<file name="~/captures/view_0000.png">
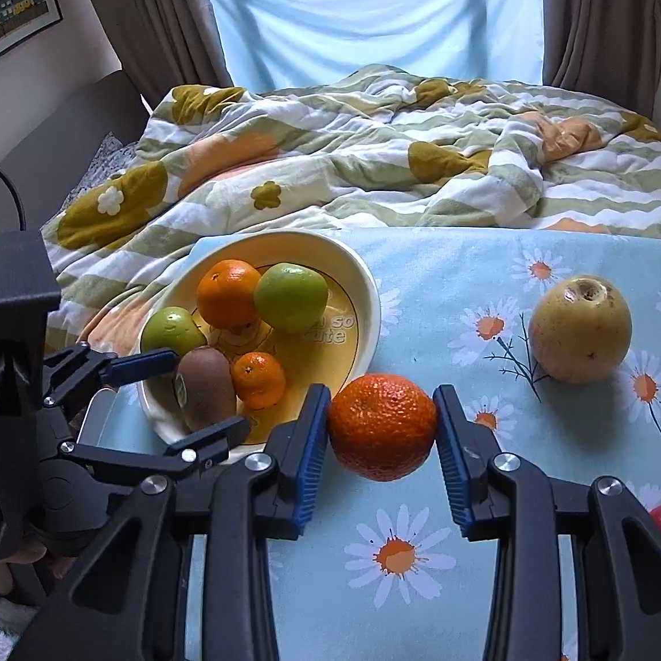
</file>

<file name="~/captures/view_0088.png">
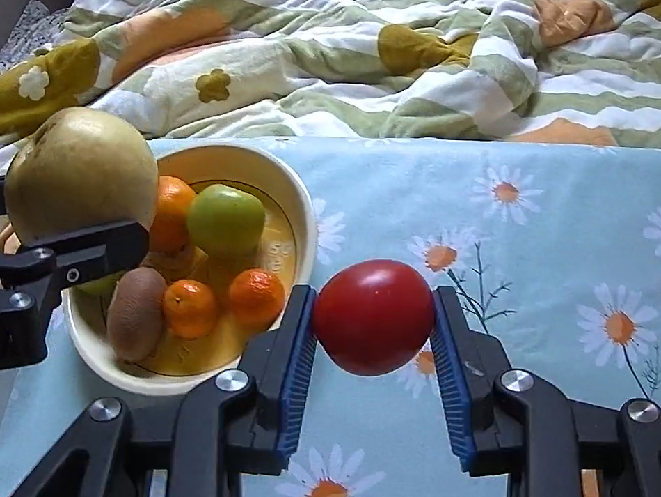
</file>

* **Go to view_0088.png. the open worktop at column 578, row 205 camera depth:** 297 mm
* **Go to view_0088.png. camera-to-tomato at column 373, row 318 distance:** 99 mm
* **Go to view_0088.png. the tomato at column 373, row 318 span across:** 31 mm
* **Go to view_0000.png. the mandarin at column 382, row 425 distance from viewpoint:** 97 mm
